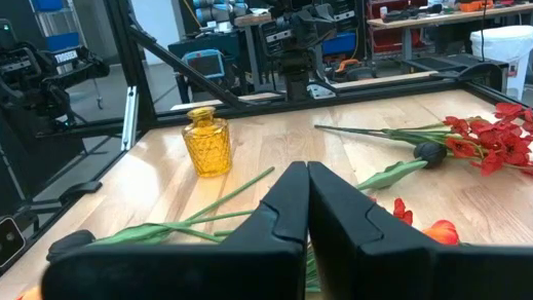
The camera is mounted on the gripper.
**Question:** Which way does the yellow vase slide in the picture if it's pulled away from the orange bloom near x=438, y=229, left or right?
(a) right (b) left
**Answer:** b

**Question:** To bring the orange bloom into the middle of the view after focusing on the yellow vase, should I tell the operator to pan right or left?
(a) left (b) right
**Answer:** b

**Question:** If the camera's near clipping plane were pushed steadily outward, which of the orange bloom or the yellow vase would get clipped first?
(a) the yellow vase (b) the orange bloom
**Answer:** b

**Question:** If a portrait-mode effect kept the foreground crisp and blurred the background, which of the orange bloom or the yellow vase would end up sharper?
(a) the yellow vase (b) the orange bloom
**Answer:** b

